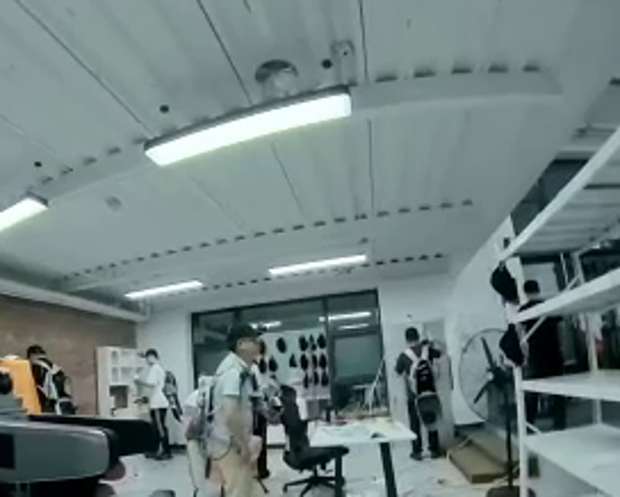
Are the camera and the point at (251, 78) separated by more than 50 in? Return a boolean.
True
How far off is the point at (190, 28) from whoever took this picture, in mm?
It's 1671 mm away.
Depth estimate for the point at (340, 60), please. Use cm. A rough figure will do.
Roughly 199 cm.
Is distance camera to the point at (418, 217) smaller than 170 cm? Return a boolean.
False
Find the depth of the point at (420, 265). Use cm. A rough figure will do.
I'd say 536 cm.
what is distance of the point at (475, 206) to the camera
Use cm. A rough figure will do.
The camera is 391 cm from the point at (475, 206).
